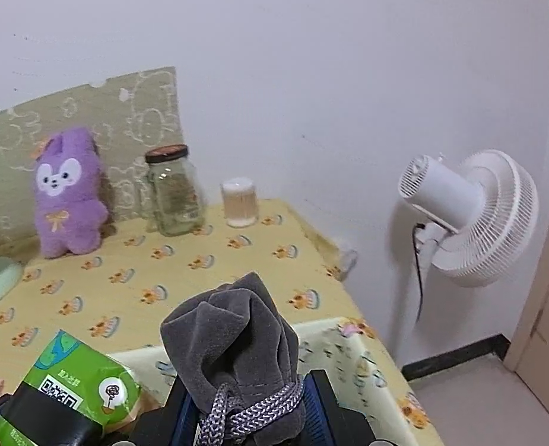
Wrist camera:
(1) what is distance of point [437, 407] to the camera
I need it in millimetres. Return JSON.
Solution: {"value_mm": 1020}
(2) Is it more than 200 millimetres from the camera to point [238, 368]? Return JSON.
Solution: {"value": false}
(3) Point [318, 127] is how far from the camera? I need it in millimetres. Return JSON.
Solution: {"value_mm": 715}
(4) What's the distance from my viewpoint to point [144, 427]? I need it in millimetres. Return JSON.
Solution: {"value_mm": 80}
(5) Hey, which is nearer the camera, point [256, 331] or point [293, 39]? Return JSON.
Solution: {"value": "point [256, 331]"}
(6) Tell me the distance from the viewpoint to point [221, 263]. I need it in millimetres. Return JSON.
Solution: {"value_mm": 502}
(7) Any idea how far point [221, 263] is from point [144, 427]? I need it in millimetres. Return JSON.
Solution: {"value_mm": 423}
